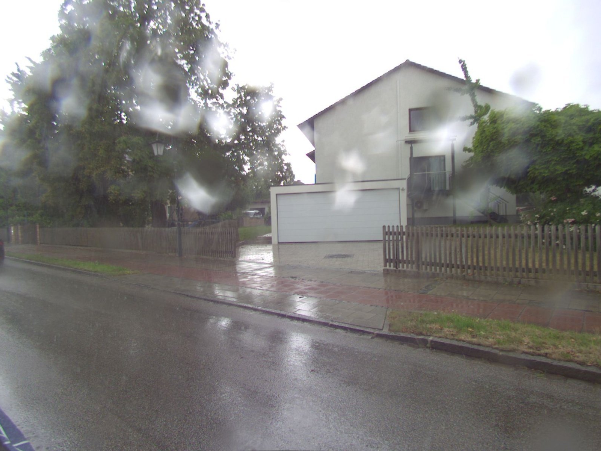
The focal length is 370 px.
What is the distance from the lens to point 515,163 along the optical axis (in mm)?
10509

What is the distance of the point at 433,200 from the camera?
2173cm

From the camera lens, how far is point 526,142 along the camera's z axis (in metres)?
10.1

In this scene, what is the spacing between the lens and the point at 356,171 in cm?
2245

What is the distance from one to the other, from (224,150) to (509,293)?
52.2ft

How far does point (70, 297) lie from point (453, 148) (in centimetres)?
1833

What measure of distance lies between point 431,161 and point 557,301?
16.1 meters

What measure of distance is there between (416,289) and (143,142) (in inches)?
590

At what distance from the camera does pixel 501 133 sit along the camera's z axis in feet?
35.0

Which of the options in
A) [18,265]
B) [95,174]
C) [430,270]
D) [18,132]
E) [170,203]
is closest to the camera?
[430,270]

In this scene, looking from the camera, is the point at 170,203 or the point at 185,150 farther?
the point at 185,150

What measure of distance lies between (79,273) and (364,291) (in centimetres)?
1105

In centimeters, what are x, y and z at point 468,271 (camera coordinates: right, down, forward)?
(355, 96, 808)

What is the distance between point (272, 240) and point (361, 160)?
839 cm

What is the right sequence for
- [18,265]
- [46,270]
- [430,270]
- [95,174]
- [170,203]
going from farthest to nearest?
[170,203] → [95,174] → [18,265] → [46,270] → [430,270]

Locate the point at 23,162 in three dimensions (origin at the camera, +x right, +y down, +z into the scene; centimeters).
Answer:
(-1606, -357, 2111)

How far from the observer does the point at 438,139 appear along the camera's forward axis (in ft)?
70.6

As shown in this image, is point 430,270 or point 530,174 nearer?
point 430,270

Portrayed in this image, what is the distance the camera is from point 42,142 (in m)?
21.2

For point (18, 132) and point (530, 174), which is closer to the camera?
point (530, 174)

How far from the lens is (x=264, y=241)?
17782 millimetres

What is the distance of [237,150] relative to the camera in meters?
19.0

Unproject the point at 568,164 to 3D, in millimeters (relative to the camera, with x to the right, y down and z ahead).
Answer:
(6712, -1482, 9632)
